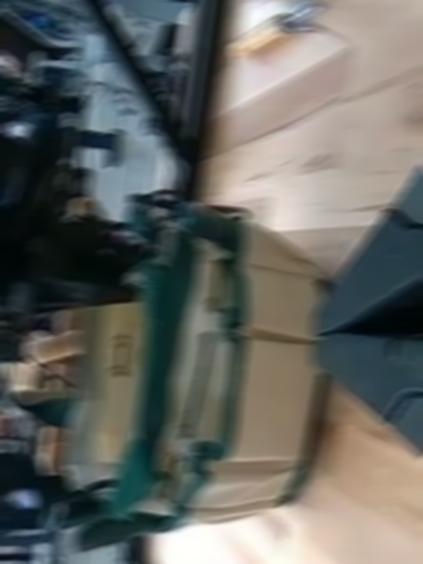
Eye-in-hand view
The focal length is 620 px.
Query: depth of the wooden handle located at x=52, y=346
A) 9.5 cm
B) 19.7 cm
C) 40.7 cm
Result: C) 40.7 cm
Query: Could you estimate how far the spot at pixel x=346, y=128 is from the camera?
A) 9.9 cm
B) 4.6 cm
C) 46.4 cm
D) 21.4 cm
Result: C) 46.4 cm
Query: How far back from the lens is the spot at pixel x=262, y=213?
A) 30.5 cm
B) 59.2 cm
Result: B) 59.2 cm
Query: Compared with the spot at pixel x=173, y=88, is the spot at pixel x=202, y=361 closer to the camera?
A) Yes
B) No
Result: A) Yes
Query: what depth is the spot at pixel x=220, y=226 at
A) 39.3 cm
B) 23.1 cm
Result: A) 39.3 cm
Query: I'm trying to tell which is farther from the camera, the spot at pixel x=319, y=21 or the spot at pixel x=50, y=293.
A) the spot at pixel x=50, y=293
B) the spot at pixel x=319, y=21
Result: B) the spot at pixel x=319, y=21
